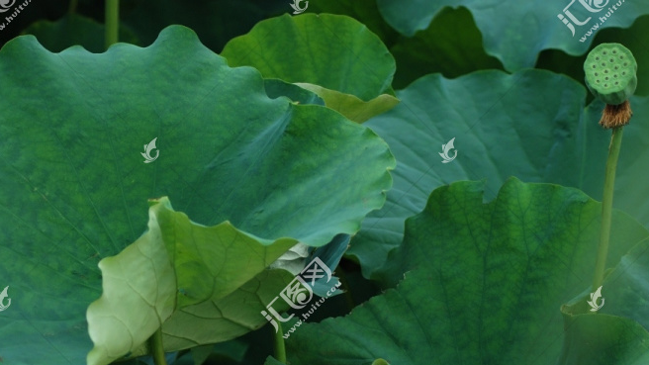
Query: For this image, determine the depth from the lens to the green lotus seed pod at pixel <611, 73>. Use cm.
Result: 129.6 centimeters
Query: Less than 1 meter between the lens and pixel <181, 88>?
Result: No
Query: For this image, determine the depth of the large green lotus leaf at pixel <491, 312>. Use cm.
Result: 151.1 centimeters
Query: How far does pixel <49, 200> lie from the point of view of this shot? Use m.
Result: 1.448 meters
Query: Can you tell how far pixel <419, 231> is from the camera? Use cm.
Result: 155.5 centimeters
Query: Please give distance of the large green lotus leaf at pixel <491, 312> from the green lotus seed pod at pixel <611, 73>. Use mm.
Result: 317 millimeters
